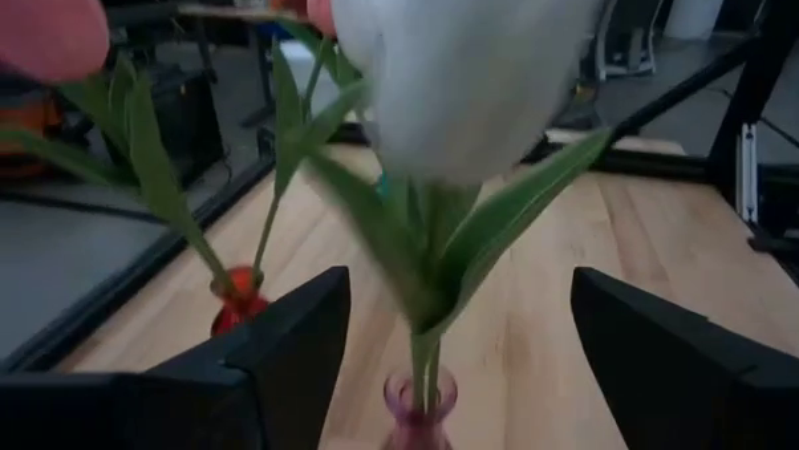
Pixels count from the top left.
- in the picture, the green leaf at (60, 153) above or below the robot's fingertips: above
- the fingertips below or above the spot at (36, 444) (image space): above
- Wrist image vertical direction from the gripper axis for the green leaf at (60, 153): up
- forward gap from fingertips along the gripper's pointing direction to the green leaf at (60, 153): 0.07 m
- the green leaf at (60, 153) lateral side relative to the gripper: left
